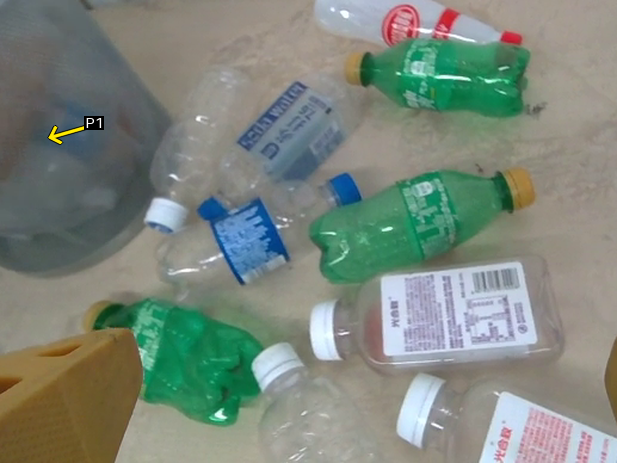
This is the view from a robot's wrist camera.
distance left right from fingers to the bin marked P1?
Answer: 9.2 inches left
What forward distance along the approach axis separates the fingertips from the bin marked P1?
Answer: Roughly 9.6 inches
